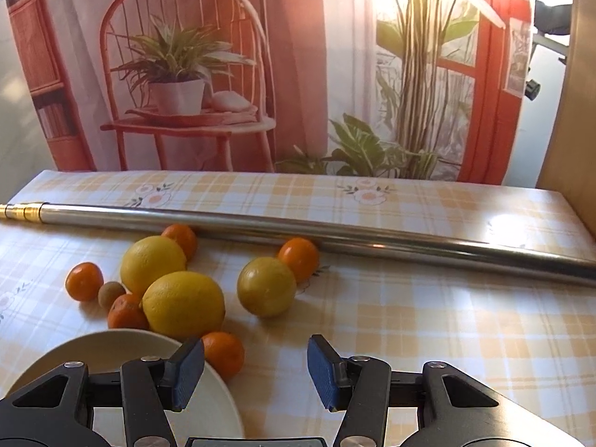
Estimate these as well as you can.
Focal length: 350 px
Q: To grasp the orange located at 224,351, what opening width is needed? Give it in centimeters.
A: 3.4 cm
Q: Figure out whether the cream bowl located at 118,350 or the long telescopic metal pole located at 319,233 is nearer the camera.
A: the cream bowl
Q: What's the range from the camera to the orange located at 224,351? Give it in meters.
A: 0.232 m
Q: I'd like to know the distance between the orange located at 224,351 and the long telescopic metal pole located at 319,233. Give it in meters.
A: 0.144 m
